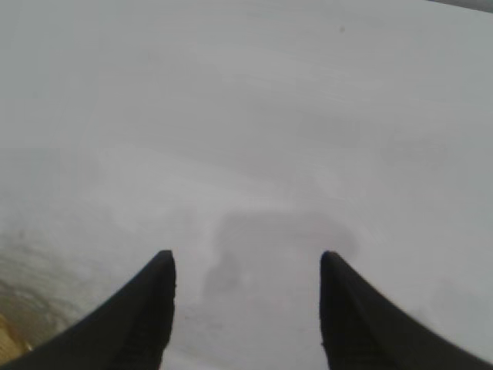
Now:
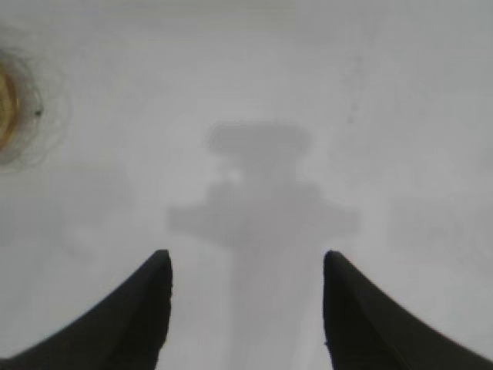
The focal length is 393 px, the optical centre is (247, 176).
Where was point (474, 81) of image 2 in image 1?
out of view
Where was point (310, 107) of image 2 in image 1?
out of view
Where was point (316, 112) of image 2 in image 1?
out of view
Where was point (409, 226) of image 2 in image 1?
out of view
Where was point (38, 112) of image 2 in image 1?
out of view
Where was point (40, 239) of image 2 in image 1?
out of view
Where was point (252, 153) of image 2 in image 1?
out of view
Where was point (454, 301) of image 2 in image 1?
out of view
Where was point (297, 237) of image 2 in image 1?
out of view
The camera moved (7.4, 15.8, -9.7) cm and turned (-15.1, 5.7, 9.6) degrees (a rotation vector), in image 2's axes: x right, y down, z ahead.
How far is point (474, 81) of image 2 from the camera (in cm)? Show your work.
Match in image 1: out of view, so can't triangulate
Estimated depth ≈ 35.0 cm
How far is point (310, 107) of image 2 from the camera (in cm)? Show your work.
Match in image 1: out of view, so can't triangulate
Estimated depth ≈ 35.5 cm
